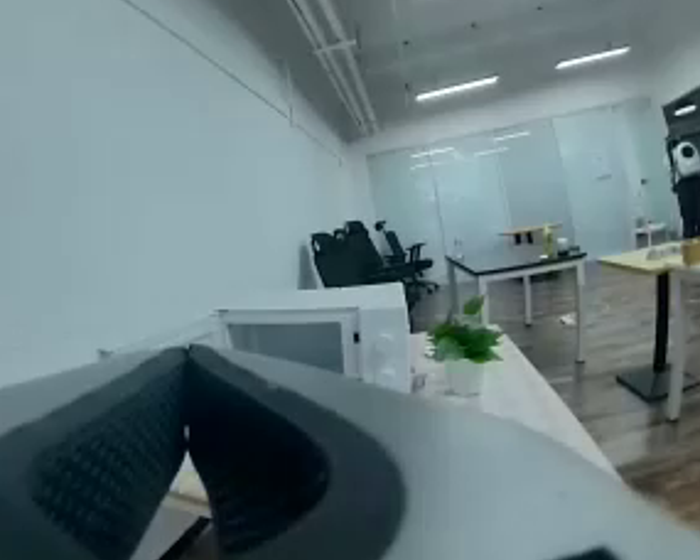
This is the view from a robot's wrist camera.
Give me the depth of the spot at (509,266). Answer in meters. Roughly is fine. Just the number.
2.73
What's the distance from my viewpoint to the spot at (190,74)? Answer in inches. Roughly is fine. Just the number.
55
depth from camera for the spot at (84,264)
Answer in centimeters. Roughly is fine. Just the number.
83
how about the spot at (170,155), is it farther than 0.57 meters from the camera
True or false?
True.
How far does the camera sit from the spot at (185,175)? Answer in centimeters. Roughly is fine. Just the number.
135
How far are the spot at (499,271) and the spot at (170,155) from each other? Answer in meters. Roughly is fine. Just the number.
2.27
